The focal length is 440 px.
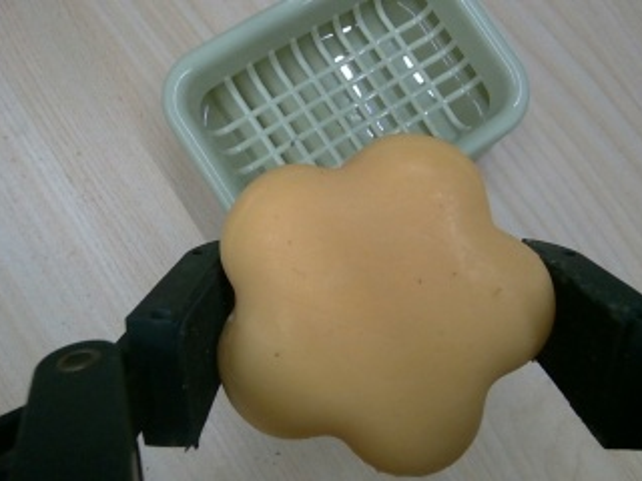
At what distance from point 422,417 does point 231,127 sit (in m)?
0.133

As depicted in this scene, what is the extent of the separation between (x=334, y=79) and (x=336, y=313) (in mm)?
130

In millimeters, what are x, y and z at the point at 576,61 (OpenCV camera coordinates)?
(120, -84, 198)

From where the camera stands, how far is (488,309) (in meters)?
0.071

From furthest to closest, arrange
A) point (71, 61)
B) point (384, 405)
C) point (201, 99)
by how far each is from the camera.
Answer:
point (71, 61) → point (201, 99) → point (384, 405)

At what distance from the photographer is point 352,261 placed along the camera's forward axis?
0.241 feet

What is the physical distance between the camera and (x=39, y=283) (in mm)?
173

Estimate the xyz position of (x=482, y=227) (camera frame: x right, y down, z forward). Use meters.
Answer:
(0.028, -0.002, 0.074)

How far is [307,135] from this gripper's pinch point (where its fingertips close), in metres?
0.082

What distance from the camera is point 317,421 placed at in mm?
73

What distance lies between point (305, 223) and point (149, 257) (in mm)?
122

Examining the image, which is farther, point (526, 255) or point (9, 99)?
point (9, 99)

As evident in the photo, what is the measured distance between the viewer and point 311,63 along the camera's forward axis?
17.5cm

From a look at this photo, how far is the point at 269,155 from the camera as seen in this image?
17.1 centimetres

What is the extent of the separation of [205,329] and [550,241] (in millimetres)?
165

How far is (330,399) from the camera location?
71mm

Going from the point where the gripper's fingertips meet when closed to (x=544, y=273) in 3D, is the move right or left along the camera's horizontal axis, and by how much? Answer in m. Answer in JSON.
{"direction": "right", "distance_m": 0.027}

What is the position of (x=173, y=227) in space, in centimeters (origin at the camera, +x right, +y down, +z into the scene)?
(-5.9, -0.5, 17.8)

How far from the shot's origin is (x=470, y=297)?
0.232 feet

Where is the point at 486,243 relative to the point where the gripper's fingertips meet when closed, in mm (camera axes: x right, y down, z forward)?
(15, -6, -39)

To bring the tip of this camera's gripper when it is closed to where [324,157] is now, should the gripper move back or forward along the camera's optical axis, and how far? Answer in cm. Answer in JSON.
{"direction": "forward", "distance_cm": 6.4}

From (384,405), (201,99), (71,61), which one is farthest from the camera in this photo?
(71,61)

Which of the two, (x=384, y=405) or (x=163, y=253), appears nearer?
(x=384, y=405)

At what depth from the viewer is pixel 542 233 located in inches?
7.38

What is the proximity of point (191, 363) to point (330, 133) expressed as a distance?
0.415 feet

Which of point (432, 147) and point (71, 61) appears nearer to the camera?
point (432, 147)
